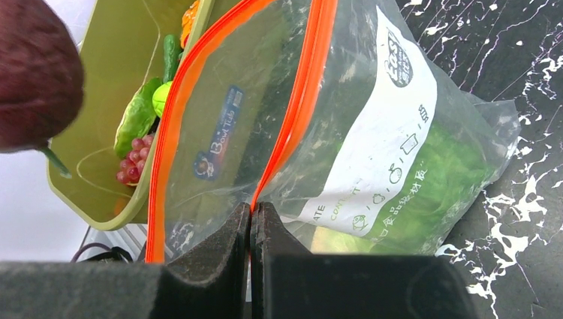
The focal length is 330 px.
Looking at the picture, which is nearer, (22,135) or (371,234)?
(22,135)

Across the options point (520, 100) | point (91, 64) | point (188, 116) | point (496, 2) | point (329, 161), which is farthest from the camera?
point (91, 64)

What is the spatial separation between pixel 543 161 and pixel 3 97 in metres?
0.362

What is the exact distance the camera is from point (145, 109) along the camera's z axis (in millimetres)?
504

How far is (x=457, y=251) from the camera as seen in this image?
30.1 cm

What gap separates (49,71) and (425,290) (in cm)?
13.2

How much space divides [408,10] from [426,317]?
0.418 metres

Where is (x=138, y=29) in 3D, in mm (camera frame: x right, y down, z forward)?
(-237, -215, 535)

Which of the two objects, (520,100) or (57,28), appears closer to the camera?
(57,28)

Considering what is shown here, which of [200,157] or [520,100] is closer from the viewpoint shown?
[200,157]

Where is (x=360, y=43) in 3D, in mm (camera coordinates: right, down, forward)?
(35, -52, 147)

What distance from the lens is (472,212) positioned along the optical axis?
30.2cm

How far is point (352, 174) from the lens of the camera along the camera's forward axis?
17.2 cm

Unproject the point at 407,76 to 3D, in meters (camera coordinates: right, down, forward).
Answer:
(0.065, -0.042, 0.171)

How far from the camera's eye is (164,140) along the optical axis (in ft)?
0.632

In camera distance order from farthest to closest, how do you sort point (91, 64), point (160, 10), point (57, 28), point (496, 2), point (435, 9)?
point (160, 10) → point (91, 64) → point (435, 9) → point (496, 2) → point (57, 28)

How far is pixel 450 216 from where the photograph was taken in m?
0.273

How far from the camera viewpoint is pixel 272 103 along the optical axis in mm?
199

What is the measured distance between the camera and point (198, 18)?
323 mm

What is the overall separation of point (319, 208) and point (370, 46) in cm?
8.3

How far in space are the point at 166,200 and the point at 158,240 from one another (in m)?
0.026

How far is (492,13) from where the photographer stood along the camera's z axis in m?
0.331

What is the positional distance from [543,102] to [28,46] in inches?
14.31
